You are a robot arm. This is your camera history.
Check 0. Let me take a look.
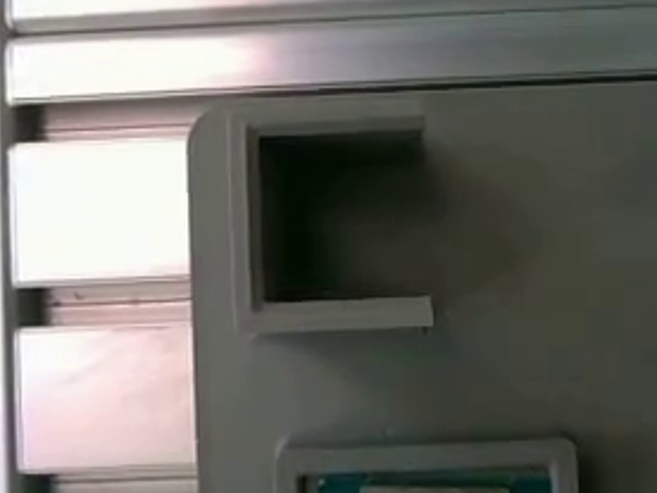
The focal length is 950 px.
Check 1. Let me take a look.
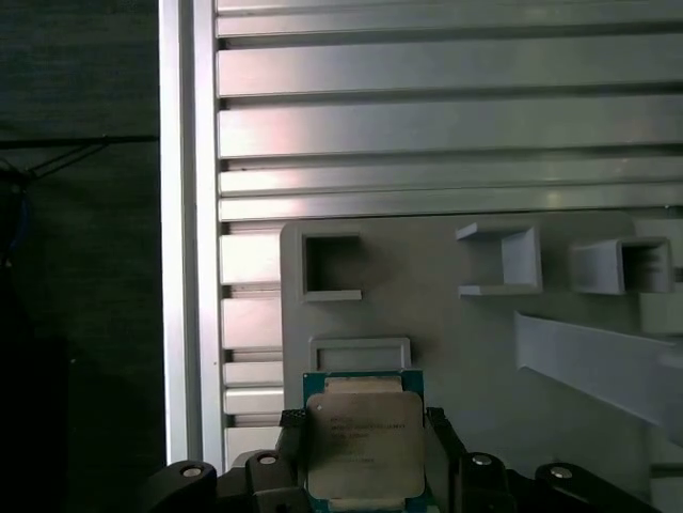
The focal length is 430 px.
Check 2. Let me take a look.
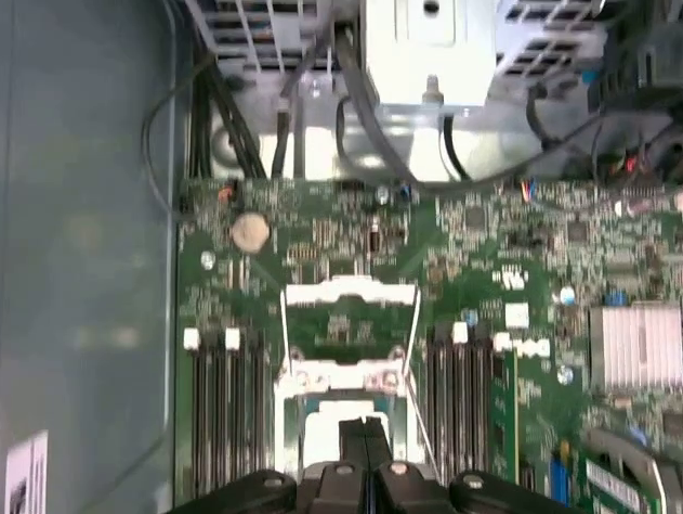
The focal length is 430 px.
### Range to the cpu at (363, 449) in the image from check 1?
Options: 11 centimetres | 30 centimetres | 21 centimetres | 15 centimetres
15 centimetres

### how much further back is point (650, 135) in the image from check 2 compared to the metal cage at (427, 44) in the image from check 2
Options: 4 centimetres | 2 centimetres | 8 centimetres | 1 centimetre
8 centimetres

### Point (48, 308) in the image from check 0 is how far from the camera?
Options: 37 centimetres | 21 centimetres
21 centimetres

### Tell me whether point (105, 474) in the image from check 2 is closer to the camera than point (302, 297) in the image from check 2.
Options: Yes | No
Yes

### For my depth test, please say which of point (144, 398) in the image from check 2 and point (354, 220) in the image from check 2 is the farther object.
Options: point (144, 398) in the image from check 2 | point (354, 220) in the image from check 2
point (354, 220) in the image from check 2

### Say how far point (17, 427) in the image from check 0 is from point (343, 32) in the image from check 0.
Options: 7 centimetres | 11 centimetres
11 centimetres

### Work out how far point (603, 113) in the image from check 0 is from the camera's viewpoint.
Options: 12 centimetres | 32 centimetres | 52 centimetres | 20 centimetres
20 centimetres

